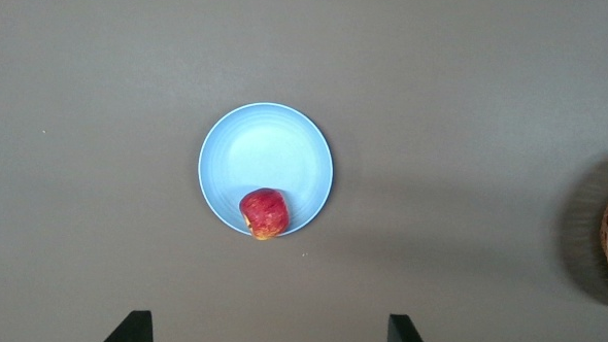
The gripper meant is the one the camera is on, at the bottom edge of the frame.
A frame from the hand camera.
Input: How far off are the gripper fingertips from the apple? Round it.
Output: 39 centimeters
